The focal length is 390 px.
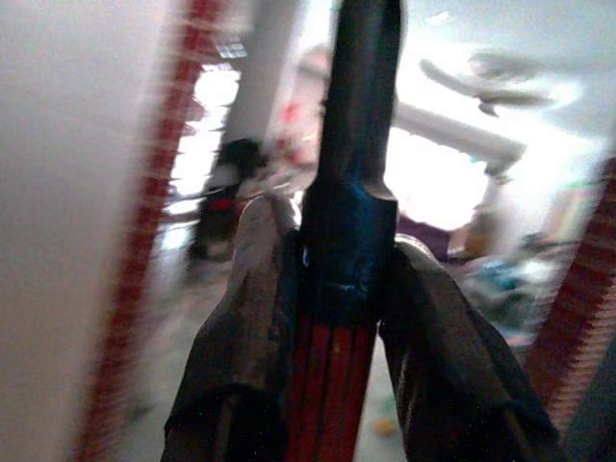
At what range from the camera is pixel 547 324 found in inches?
36.32

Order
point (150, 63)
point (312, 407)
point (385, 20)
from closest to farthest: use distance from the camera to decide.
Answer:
point (385, 20) < point (312, 407) < point (150, 63)

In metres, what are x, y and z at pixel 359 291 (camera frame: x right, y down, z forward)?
(0.010, 0.013, 0.084)

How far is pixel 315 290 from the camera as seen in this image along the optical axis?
0.085 metres

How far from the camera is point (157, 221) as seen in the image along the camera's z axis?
69.3cm

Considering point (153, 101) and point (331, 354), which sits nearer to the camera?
point (331, 354)

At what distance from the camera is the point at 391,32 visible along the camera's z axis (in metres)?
0.073

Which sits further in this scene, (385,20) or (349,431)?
(349,431)

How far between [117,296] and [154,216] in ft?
0.554

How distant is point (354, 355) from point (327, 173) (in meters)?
0.042

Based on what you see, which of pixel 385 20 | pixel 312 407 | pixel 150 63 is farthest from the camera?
pixel 150 63

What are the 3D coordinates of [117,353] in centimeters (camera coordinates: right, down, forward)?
(-36.3, 23.4, 73.7)

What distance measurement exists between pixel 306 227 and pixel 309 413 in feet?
0.150

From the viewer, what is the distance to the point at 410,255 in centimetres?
8.6

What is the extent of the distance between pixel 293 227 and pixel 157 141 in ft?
2.132

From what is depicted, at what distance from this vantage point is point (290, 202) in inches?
4.14

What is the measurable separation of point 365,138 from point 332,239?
2.1cm

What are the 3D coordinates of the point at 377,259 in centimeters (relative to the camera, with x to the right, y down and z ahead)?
(1.4, 0.6, 8.3)

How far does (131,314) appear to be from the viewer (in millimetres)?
725

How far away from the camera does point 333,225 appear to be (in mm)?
79

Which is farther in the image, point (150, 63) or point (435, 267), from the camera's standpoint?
point (150, 63)

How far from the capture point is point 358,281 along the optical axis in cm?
8.4
